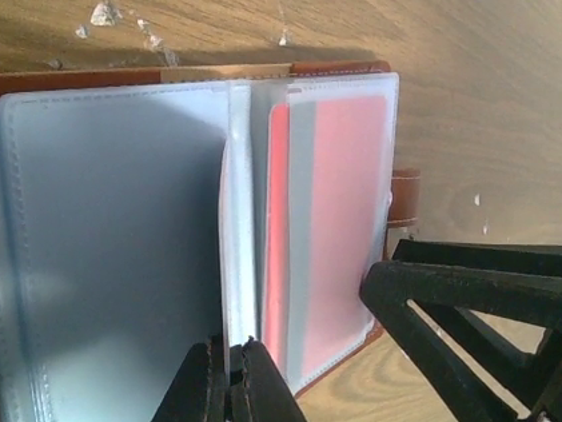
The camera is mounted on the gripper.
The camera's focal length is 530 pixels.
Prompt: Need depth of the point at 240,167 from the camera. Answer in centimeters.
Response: Approx. 12.7 centimeters

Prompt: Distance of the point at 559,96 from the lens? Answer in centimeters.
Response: Approx. 38.4 centimeters

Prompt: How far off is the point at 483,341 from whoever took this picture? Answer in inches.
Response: Approx. 8.0 inches

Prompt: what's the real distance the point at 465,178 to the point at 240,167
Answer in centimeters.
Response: Approx. 17.0 centimeters

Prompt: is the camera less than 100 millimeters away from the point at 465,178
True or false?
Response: False

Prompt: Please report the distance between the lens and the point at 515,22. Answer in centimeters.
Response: Approx. 29.8 centimeters

